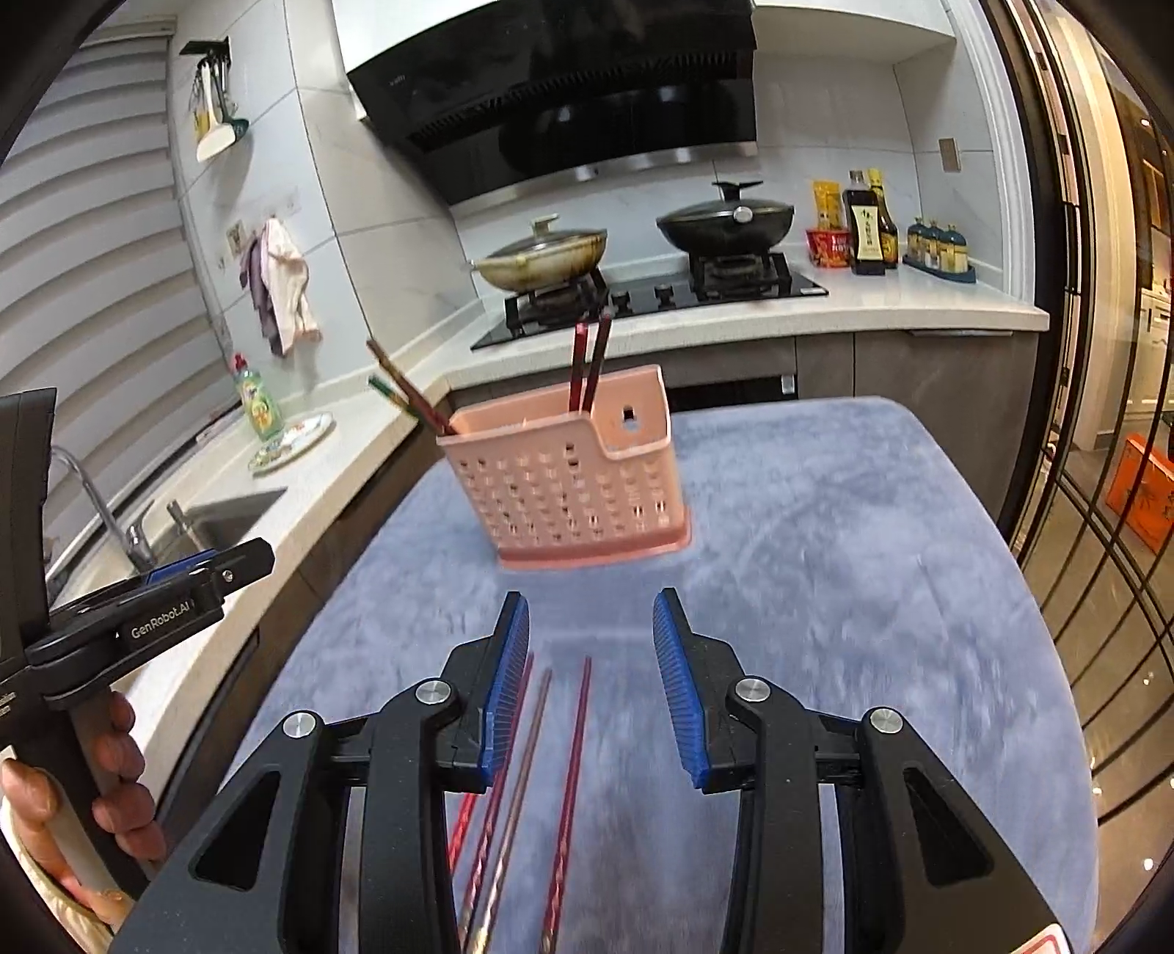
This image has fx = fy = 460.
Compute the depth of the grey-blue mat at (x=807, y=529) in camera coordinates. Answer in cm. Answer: 36.3 centimetres
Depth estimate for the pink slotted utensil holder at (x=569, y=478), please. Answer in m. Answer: 0.357 metres
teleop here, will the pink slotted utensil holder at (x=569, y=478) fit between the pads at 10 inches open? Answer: yep
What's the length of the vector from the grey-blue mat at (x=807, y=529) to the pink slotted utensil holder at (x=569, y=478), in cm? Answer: 21.0 centimetres
